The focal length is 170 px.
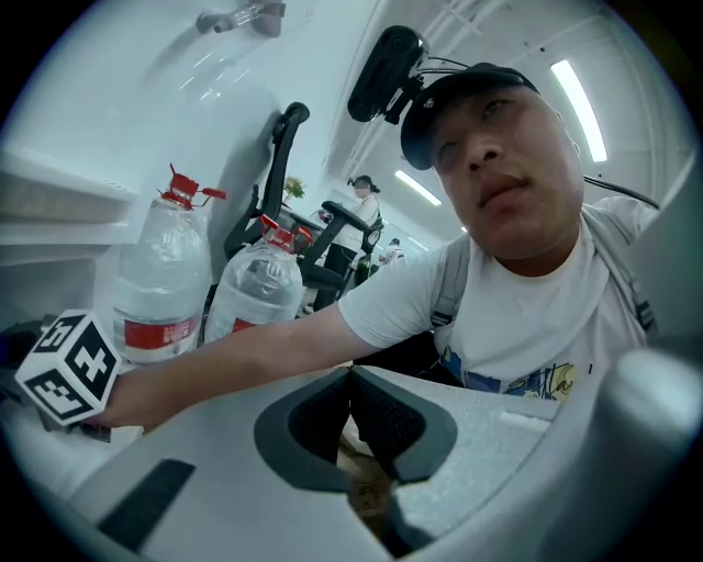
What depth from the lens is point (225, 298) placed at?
37.1 centimetres

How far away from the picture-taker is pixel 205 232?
0.28 m

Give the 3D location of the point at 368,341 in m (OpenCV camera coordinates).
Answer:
(0.028, 0.093, 0.238)

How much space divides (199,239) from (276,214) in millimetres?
351

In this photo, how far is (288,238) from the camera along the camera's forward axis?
459 mm

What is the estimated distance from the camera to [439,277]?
9.09 inches

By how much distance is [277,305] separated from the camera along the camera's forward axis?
0.41m

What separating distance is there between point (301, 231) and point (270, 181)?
326mm

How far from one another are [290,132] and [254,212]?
37.7 centimetres

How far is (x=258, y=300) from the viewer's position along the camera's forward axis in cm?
38.3

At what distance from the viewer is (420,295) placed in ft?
0.77

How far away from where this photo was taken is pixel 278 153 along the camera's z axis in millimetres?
536

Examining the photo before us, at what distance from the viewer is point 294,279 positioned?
447 millimetres

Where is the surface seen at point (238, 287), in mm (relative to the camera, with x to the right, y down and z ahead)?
(-276, 17, 367)

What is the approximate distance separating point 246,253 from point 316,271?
13.30 inches

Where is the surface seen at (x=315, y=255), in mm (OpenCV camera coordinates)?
(-139, -103, 660)

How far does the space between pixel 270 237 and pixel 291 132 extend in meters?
0.49

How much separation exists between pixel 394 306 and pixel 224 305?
418 millimetres
